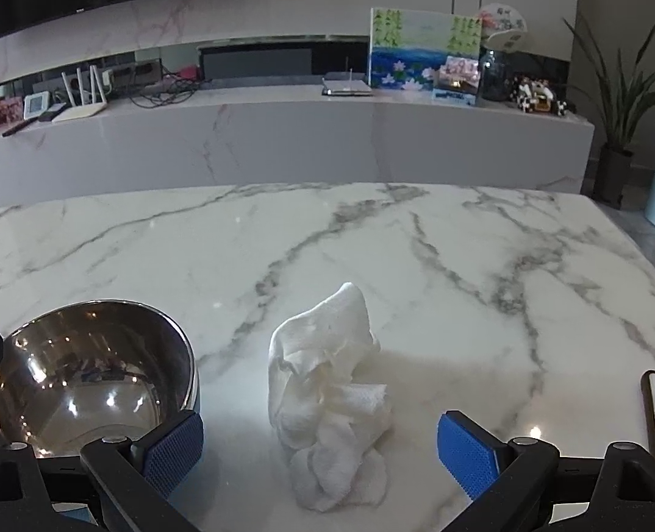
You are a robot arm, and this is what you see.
Pixel column 272, row 163 has a depth from the camera of 58.1 in.
Looking through the camera, pixel column 596, row 78 is about 57.7 in away.
Pixel column 144, row 391 appears at a camera distance of 9.2 in.
